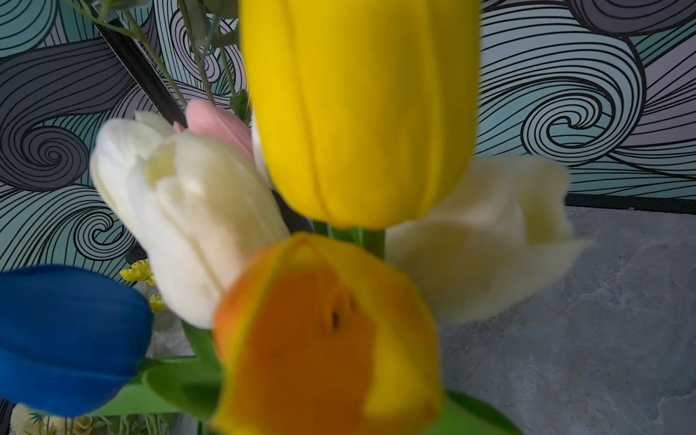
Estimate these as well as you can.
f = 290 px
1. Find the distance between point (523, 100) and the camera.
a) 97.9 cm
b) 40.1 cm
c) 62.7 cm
b
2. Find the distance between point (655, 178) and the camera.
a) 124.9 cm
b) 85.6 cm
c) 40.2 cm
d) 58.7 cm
c
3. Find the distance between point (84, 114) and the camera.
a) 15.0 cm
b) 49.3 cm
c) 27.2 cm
b
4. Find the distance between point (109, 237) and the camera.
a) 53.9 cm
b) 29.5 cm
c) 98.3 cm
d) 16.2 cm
a
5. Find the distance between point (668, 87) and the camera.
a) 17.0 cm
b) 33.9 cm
b
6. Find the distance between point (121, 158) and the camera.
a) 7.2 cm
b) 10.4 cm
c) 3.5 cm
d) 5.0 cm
a
